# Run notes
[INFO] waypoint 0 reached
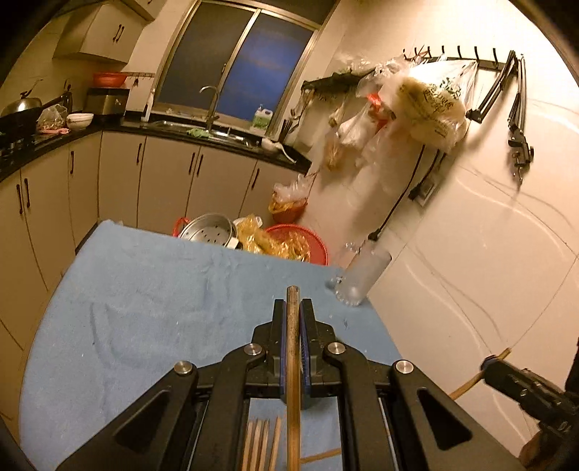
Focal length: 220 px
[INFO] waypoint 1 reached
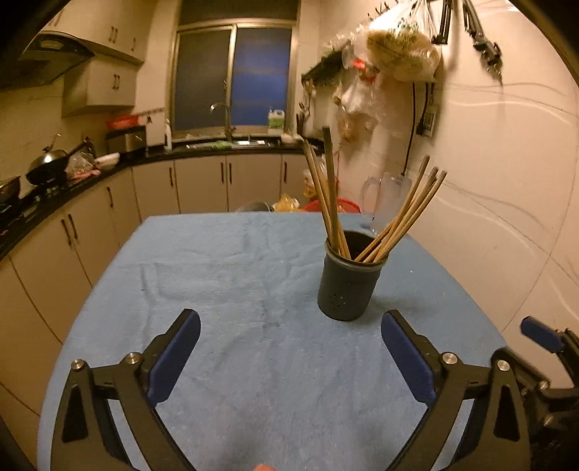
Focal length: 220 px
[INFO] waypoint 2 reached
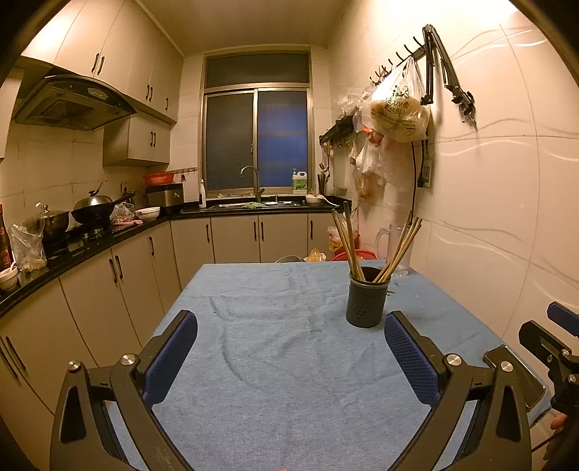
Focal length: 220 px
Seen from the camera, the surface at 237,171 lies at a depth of 209.1 cm.
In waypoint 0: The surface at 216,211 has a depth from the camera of 142.9 cm.
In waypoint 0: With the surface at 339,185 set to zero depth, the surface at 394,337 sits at -44.2 cm.
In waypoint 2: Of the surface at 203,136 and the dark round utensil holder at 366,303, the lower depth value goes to the dark round utensil holder at 366,303.
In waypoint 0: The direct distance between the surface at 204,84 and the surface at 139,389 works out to 198.0 cm.
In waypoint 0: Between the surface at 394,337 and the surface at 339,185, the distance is 72.8 cm.
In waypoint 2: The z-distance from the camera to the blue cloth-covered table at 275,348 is 34.3 cm.
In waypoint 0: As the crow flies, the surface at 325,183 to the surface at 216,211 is 74.7 cm.
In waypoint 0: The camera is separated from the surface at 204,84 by 135.6 cm.
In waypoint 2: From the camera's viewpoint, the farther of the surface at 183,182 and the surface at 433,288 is the surface at 183,182.
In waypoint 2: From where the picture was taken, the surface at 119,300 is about 89.2 cm away.
